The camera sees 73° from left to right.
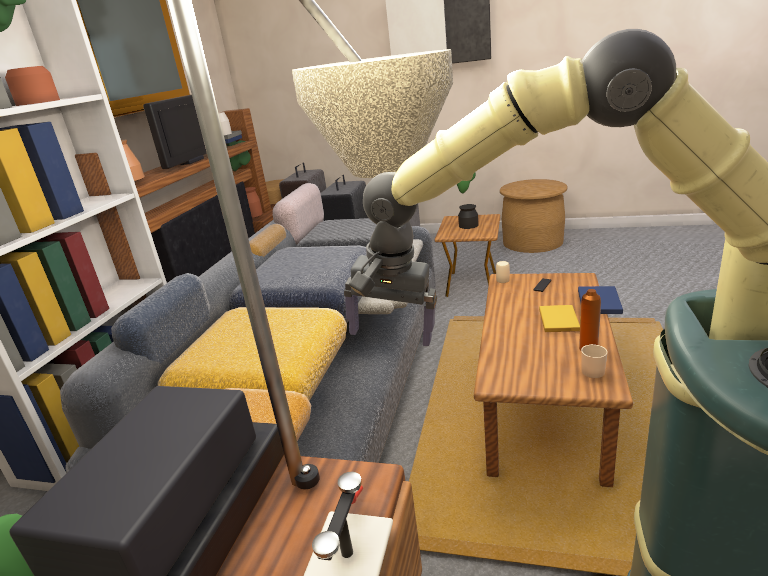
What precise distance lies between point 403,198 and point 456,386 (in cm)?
220.0

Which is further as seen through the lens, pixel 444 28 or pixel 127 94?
pixel 444 28

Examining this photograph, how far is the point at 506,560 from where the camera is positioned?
71.22 inches

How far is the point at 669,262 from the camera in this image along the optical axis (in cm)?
382.4

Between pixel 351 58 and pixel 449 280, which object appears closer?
pixel 351 58

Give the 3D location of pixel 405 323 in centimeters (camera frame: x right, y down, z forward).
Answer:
(11.9, 19.6, 288.2)

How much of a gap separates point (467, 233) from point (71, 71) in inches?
95.37

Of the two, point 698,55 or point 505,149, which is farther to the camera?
point 698,55

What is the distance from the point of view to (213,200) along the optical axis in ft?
12.322

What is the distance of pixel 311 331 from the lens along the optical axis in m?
2.049

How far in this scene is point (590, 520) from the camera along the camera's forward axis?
6.297 feet

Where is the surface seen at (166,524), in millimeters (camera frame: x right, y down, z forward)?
(-322, 350, 771)

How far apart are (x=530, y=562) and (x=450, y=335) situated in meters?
1.580

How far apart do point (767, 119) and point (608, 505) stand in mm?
3616

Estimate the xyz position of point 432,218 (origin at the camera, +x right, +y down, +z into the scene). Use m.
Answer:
(0.464, -0.665, 4.993)

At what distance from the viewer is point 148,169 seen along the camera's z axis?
12.412ft

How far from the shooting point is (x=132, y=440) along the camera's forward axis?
2.908 ft

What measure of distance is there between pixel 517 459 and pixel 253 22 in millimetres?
4239

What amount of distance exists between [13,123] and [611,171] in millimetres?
4180

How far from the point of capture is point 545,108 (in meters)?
0.571

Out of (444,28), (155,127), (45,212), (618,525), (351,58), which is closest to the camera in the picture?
(351,58)

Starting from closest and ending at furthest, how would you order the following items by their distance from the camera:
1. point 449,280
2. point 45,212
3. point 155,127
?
point 45,212 → point 155,127 → point 449,280

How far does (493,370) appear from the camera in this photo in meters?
2.058
